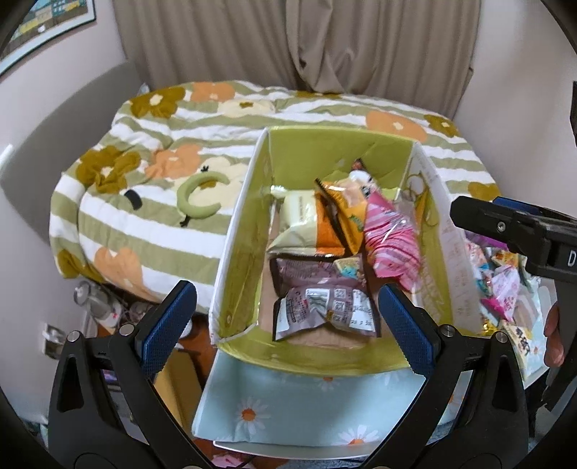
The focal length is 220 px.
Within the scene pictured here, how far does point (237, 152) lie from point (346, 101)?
0.619m

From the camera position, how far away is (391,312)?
0.096m

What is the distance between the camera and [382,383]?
0.215 m

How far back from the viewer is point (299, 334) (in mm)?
257

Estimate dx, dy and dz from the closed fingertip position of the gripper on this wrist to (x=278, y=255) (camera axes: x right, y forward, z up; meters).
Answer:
(-0.014, 0.185, -0.013)

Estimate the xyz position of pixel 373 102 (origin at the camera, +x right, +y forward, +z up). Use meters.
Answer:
(0.463, 1.027, 0.643)

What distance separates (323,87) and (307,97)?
12.9 cm

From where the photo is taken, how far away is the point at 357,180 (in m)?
0.303

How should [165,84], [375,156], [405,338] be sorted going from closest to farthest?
1. [405,338]
2. [375,156]
3. [165,84]

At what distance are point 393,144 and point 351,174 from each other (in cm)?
9.7

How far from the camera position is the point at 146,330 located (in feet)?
0.215

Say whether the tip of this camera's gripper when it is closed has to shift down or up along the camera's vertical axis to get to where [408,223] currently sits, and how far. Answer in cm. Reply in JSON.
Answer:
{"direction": "up", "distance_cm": 3.2}

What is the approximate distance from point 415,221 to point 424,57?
1293 mm

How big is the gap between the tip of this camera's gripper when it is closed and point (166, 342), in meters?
0.078

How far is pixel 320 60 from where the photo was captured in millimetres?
909

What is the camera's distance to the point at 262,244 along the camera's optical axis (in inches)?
12.33

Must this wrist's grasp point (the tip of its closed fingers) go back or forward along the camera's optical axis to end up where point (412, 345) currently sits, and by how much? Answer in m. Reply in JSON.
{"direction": "back", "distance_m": 0.058}

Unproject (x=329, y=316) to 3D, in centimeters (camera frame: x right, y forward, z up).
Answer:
(4.3, 21.7, -10.0)

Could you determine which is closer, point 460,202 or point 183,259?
point 460,202

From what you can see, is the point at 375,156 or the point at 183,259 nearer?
the point at 375,156

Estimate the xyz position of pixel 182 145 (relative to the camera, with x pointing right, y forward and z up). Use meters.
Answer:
(-0.445, 0.825, 0.319)

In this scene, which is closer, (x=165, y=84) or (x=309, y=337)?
(x=309, y=337)

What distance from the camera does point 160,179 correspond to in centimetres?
70.4

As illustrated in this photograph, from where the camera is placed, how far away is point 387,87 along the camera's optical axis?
1110 mm

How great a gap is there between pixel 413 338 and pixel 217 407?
0.227 meters

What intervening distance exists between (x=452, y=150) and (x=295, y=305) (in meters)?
1.027

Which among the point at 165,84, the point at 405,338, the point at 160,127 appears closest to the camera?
the point at 405,338
